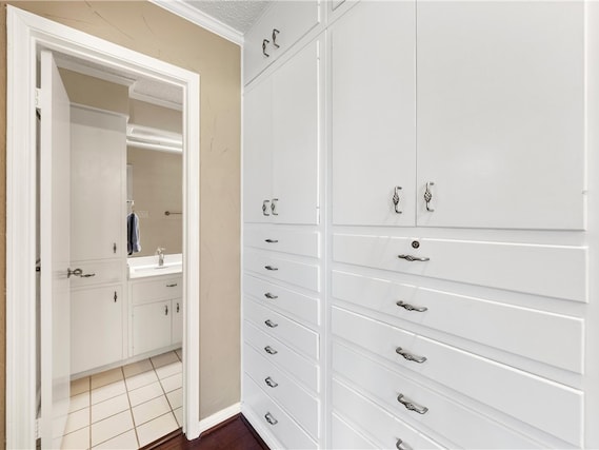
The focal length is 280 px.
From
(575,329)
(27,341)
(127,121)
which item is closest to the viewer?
(575,329)

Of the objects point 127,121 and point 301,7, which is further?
point 127,121

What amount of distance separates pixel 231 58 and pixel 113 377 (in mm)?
2648

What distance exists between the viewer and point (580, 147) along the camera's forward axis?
0.58 m

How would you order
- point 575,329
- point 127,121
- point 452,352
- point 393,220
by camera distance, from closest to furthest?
point 575,329, point 452,352, point 393,220, point 127,121

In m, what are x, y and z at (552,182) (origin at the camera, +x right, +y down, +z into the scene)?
(0.58, -0.10, 0.62)

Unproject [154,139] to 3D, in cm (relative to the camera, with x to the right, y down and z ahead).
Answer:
(-151, -89, 290)

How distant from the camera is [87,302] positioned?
7.41 feet

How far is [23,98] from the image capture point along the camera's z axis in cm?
117

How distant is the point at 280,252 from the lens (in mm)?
1491

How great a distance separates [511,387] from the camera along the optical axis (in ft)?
2.25

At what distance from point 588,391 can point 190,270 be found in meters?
1.64

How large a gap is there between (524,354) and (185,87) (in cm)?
189

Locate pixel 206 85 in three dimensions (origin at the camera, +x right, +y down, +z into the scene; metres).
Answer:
(-0.56, -0.84, 1.67)

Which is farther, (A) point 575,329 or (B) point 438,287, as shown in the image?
(B) point 438,287

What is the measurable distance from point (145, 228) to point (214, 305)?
174 centimetres

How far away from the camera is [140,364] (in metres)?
2.54

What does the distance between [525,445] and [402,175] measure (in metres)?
0.78

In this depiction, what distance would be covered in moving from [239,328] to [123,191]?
62.4 inches

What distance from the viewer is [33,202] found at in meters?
1.20

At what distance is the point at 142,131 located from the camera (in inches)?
110

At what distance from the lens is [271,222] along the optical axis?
1556 mm
